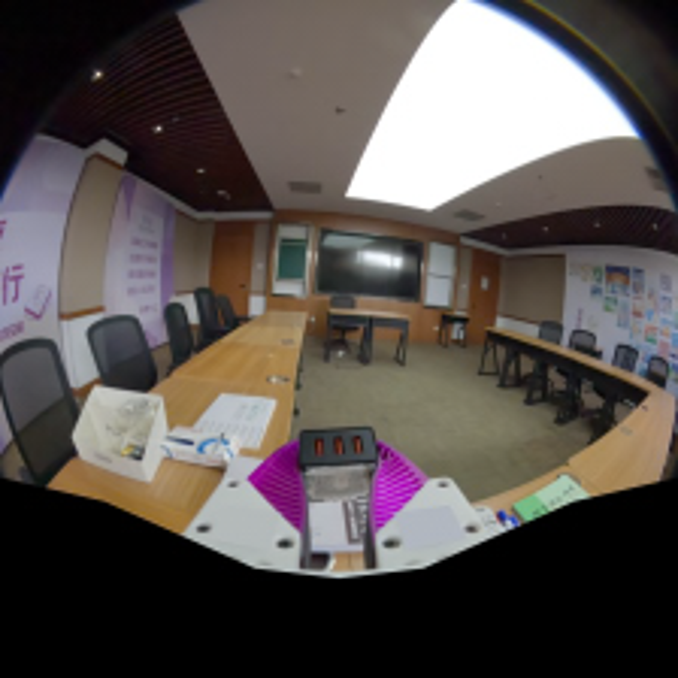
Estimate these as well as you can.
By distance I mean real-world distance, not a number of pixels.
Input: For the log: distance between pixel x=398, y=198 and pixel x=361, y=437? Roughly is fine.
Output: About 4.5 m.
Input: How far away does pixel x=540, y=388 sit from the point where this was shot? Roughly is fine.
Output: About 2.9 m.
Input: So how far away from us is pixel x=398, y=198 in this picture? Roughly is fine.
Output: About 3.8 m.
